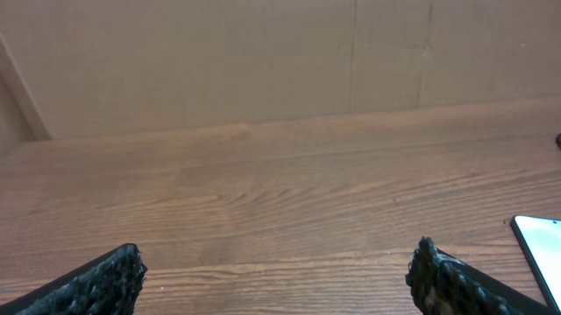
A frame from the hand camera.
Tell me which way, left or right, the TCP should go for the phone.
right
how far do I still have to push forward to be even with the phone
Answer in mm.
about 157 millimetres
